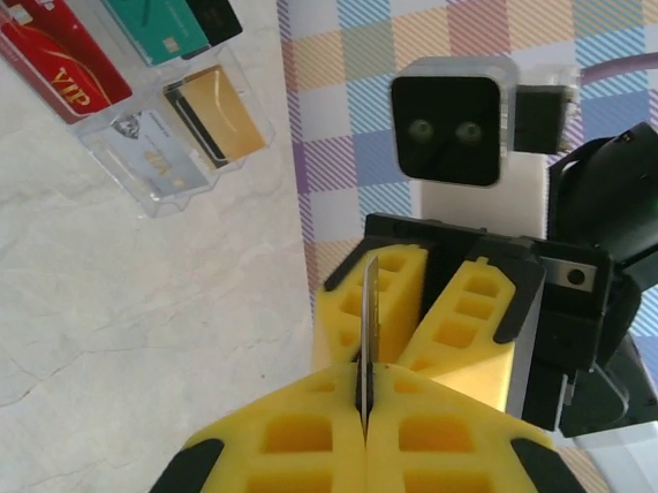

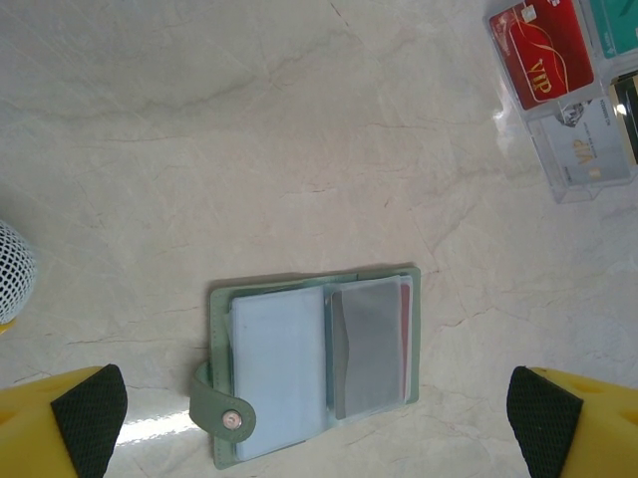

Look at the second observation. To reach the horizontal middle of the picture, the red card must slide left.
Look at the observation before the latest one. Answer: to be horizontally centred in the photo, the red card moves right.
